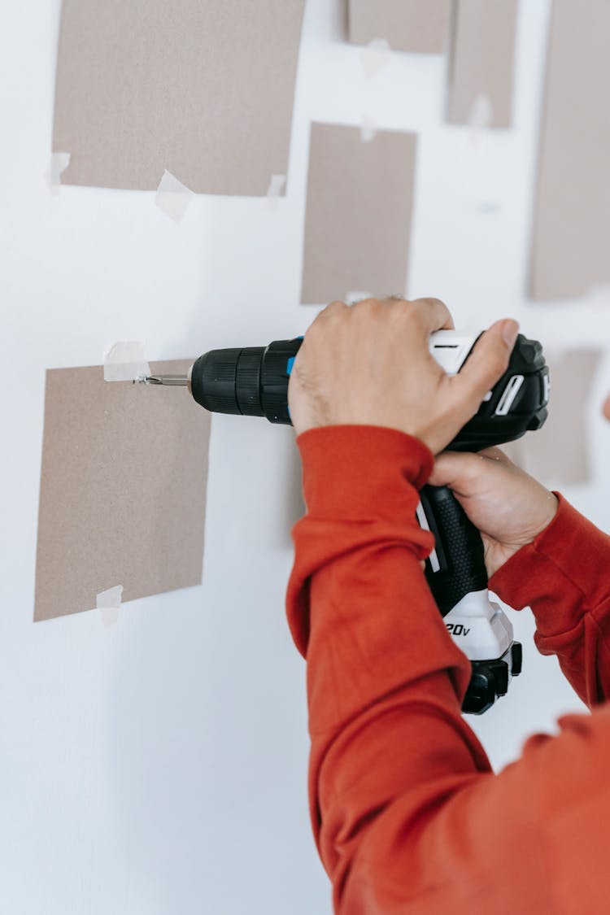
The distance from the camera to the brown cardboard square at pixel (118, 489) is 75.4 centimetres.
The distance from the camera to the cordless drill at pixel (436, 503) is 75.2 centimetres.
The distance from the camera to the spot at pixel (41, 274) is 69.8 centimetres.
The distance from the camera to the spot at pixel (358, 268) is 85.1 centimetres.
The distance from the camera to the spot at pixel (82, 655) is 75.2 centimetres.
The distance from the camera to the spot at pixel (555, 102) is 94.6 centimetres.
